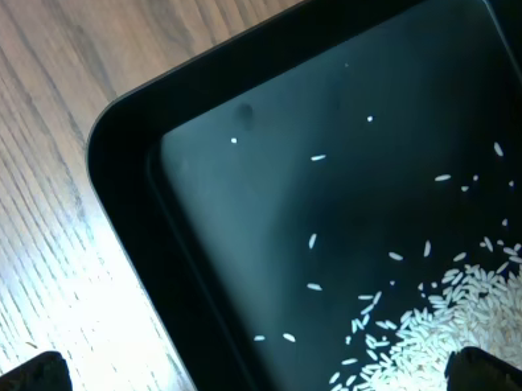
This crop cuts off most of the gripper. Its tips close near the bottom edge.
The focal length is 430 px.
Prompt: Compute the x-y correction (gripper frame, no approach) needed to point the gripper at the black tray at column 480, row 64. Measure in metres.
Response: Shift 0.096 metres right and 0.053 metres up.

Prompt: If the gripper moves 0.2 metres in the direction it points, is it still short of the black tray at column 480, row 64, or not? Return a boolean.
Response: false

